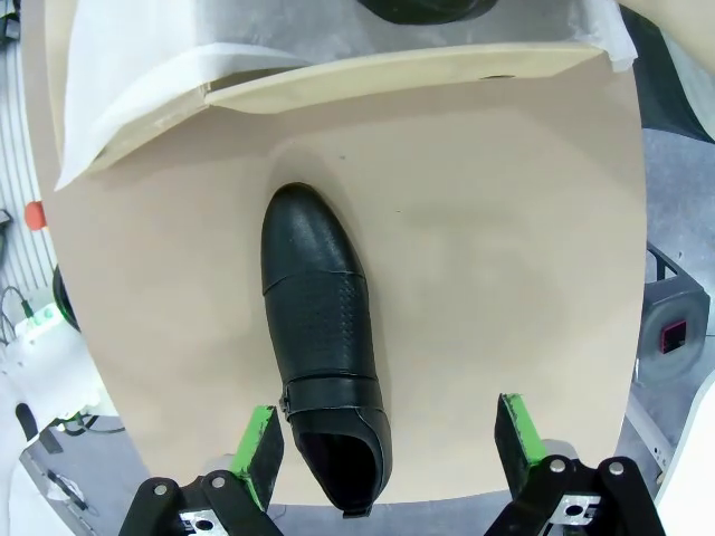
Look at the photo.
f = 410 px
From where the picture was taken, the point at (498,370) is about 333 millimetres away.
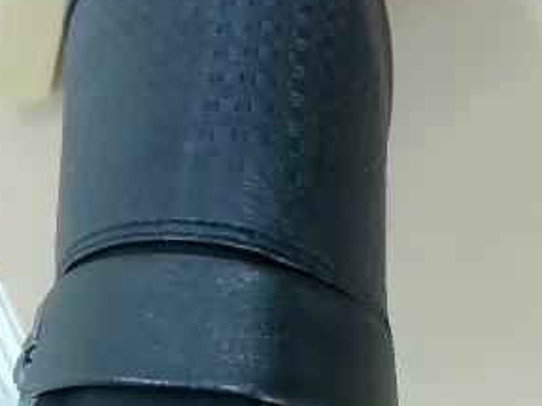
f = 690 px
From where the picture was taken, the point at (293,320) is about 94 millimetres away.
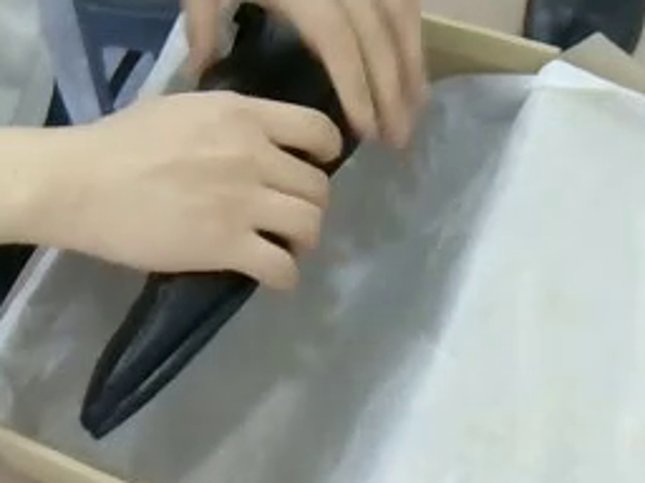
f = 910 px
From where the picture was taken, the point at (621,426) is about 431 millimetres away.
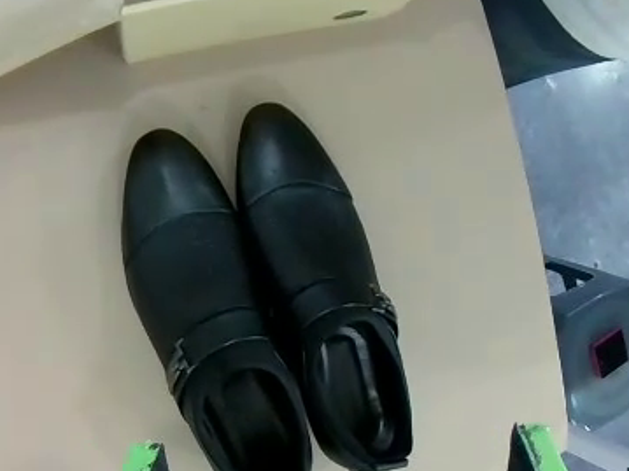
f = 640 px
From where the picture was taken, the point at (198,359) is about 378 millimetres away.
